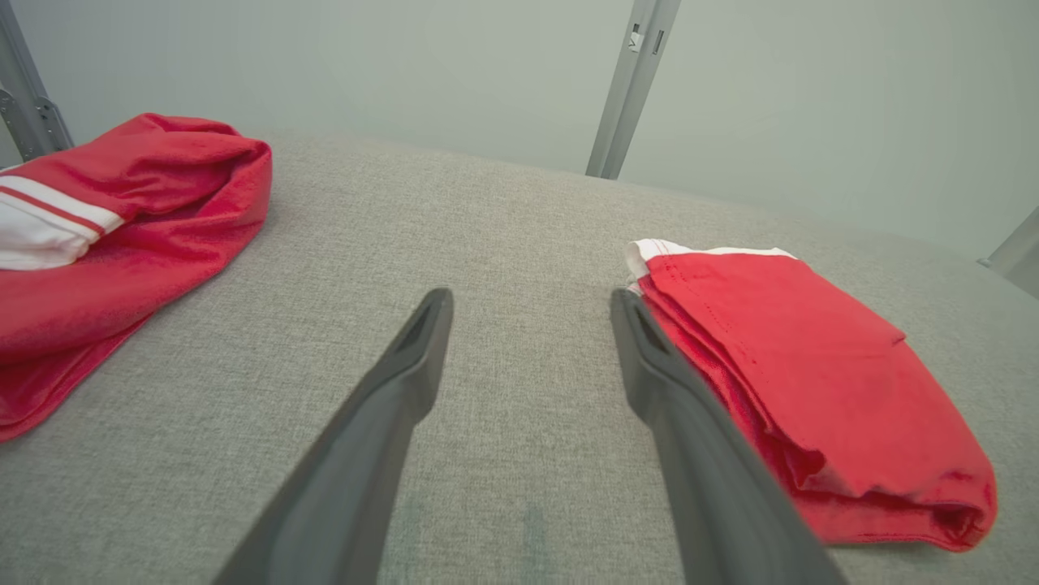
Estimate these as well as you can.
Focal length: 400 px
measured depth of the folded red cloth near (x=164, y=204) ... 20.5 centimeters
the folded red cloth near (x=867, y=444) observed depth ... 15.7 centimeters
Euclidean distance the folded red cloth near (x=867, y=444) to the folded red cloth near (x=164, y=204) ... 35.4 centimeters
